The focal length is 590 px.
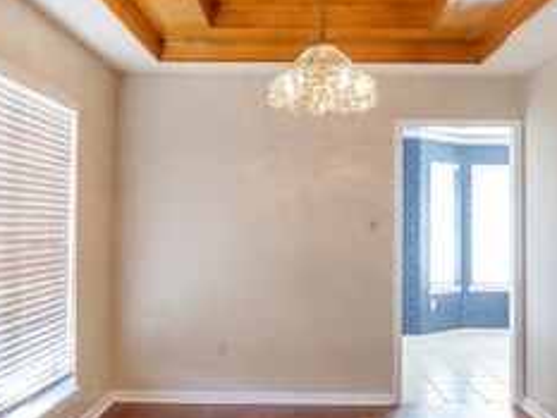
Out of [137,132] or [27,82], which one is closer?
[27,82]

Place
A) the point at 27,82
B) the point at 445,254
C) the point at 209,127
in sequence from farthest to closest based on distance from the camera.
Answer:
the point at 445,254 → the point at 209,127 → the point at 27,82

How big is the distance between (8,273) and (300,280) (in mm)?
2087

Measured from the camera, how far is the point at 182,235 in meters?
4.51

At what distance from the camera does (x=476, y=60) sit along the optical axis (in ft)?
13.3

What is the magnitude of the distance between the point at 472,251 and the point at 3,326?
661 cm

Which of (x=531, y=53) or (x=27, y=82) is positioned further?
(x=531, y=53)

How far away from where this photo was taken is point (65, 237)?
3.78 meters

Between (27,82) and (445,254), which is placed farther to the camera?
(445,254)

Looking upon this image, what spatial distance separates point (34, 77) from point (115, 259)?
66.8 inches

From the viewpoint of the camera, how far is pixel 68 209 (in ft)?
12.6

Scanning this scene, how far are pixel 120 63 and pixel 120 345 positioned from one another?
208cm

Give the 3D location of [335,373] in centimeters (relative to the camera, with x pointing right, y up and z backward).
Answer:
(45, -126, -441)

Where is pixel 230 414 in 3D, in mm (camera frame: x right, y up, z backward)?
(-326, -1474, -4185)

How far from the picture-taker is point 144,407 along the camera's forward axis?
4.36 meters

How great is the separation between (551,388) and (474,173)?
473 cm

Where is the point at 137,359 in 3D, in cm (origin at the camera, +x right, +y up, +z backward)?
(-105, -115, -452)

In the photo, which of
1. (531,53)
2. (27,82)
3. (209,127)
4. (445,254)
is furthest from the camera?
(445,254)

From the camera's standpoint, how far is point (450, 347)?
683 cm

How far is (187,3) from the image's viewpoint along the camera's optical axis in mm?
3541

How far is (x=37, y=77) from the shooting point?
3.27 m

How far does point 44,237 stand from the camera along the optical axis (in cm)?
349

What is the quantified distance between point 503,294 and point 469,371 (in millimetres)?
2930
